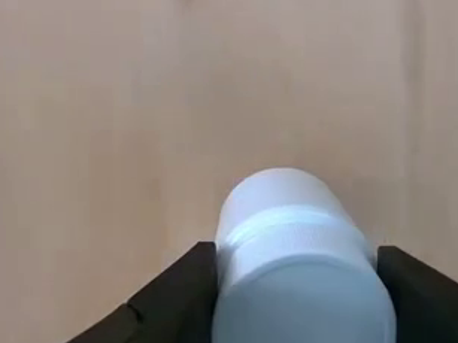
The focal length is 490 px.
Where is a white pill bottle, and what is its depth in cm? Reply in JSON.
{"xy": [300, 299], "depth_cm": 9.3}
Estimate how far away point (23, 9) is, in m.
0.154
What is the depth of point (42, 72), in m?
0.161
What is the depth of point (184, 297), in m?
0.079
